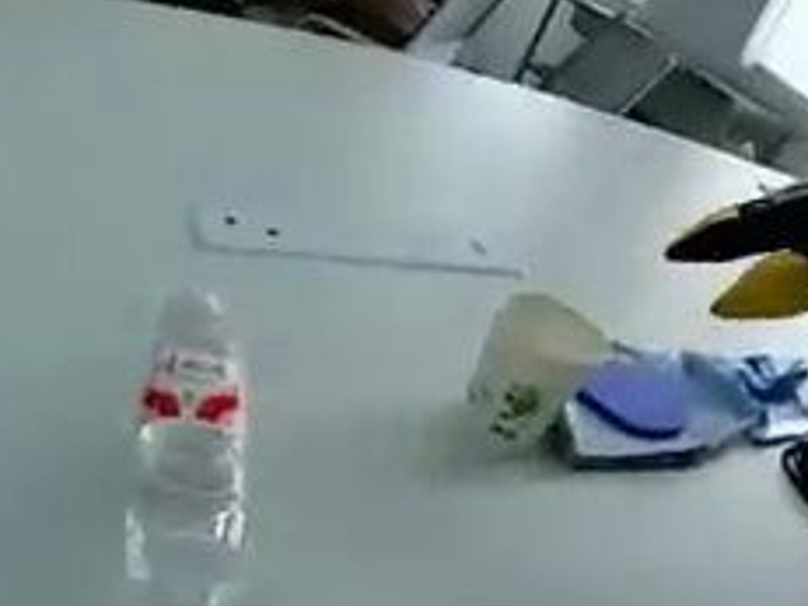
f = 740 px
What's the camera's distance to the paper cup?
I'd estimate 0.421 meters.

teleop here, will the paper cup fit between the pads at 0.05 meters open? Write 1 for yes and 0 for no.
0

